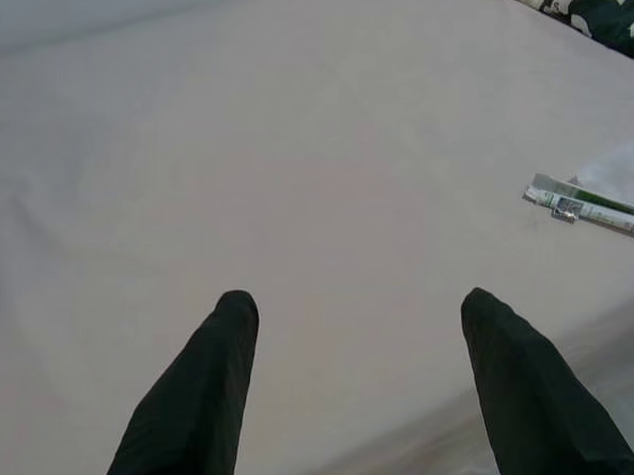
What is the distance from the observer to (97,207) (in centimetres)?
52.4

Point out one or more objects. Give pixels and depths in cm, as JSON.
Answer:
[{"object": "tube", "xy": [594, 209], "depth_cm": 44.4}]

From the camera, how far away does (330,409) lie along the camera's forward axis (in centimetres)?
35.7

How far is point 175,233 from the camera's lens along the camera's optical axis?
1.595ft

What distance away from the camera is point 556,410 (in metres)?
0.065

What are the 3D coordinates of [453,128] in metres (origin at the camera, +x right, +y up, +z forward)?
(0.175, 0.139, 0.553)

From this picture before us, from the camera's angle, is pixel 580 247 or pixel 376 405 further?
pixel 580 247

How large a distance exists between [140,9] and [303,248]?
0.692 metres

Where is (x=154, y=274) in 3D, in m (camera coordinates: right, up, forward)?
(-0.170, -0.039, 0.456)

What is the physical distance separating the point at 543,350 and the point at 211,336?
6.1cm

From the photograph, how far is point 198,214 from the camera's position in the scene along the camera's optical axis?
19.69 inches

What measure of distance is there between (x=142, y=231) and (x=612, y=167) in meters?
0.535

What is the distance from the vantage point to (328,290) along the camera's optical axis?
0.424 meters

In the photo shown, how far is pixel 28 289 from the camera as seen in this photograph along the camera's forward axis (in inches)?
18.11

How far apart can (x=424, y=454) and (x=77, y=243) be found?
0.426 metres

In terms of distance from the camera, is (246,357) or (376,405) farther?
(376,405)

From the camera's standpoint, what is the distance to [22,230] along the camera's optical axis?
0.512 meters

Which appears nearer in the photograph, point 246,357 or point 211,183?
point 246,357
